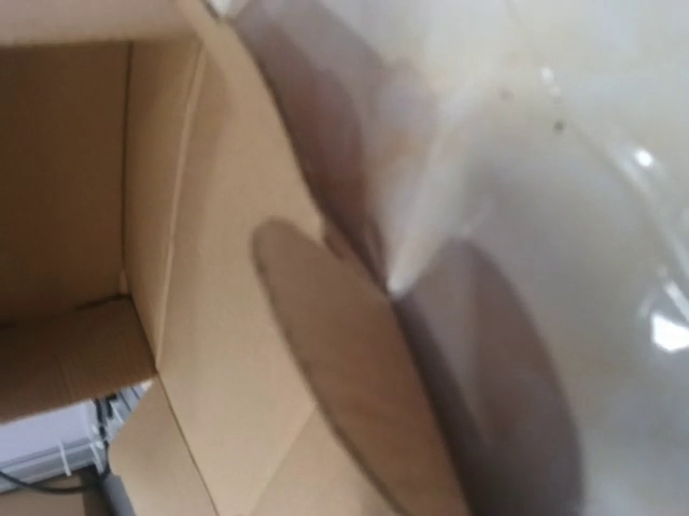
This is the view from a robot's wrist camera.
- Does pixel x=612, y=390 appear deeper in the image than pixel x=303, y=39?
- nope
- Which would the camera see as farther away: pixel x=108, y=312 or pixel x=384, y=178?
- pixel x=108, y=312
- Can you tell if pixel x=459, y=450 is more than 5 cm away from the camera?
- yep
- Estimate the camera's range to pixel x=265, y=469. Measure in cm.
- about 15.1 cm
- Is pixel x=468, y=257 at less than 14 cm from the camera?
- yep
